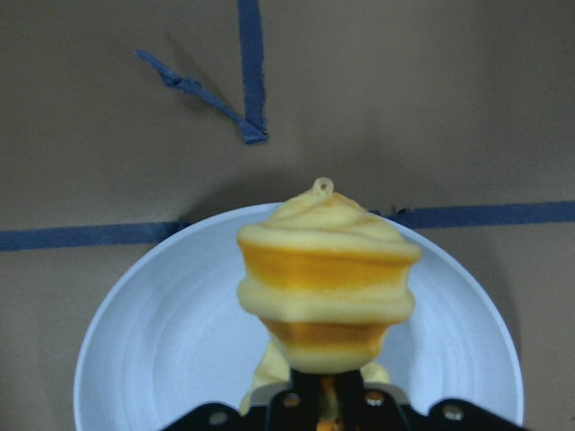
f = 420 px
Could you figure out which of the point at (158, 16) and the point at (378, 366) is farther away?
the point at (158, 16)
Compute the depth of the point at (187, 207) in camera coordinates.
0.197 m
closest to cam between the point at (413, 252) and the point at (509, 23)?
the point at (413, 252)
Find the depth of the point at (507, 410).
0.186 m
